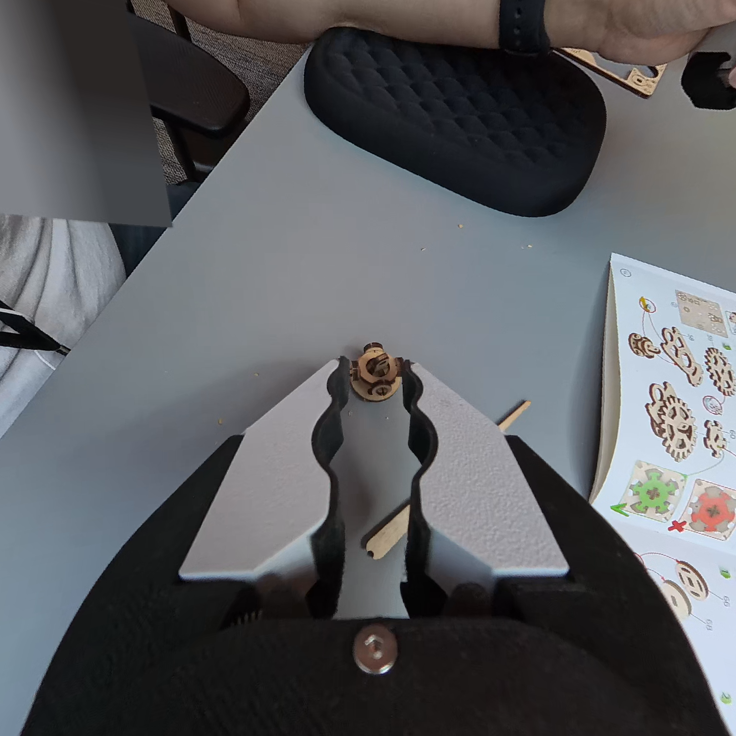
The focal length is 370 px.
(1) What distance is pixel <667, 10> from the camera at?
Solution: 15.9 cm or so.
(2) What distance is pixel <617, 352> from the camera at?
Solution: 18.1 cm or so.
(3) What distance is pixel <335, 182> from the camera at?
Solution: 21.9 cm or so.
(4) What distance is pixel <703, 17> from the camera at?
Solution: 15.5 cm or so.
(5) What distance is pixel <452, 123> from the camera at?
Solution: 21.7 cm or so.
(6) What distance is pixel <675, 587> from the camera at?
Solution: 15.0 cm or so.
